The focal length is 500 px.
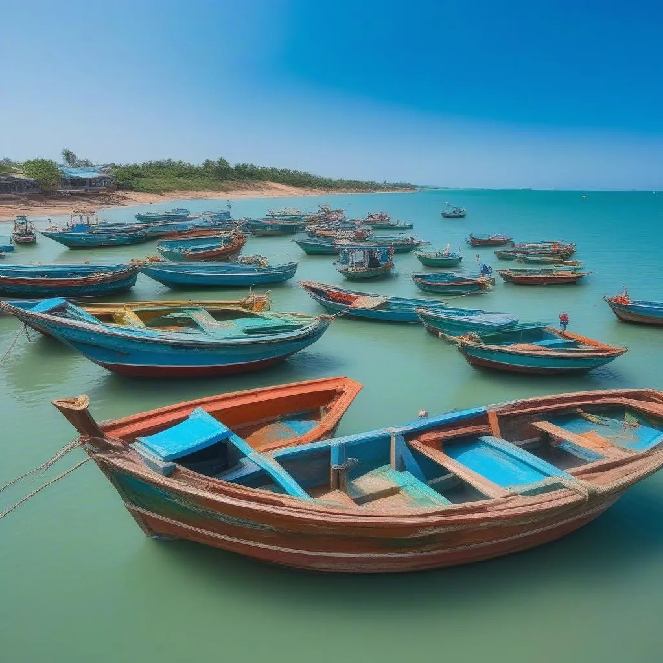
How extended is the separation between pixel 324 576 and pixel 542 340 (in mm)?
9769

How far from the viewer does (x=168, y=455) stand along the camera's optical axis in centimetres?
571

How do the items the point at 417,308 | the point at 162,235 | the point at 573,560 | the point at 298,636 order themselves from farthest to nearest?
the point at 162,235
the point at 417,308
the point at 573,560
the point at 298,636

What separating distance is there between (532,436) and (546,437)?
22 cm

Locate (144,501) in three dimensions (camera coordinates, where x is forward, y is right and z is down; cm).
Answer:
(585, -220, 201)

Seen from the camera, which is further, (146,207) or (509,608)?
(146,207)

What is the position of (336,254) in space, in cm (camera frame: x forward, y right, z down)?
(3421, 35, -532)

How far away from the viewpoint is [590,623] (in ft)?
18.2

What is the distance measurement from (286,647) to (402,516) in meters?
1.86

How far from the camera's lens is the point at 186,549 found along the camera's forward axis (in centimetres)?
636

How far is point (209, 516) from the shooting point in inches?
218

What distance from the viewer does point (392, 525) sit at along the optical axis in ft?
16.9

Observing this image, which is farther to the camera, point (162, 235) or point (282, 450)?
point (162, 235)

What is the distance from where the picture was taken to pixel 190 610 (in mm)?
5658

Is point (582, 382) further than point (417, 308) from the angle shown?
No

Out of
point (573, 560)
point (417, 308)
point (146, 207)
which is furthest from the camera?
point (146, 207)

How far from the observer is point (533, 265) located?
2854 cm

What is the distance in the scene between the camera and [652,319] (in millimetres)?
16351

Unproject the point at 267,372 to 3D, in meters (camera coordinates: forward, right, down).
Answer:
(12.69, -1.64, 1.04)

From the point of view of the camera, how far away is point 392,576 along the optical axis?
5944mm

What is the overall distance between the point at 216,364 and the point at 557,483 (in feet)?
26.0

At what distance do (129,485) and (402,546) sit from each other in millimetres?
3156

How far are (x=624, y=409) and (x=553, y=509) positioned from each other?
377 cm
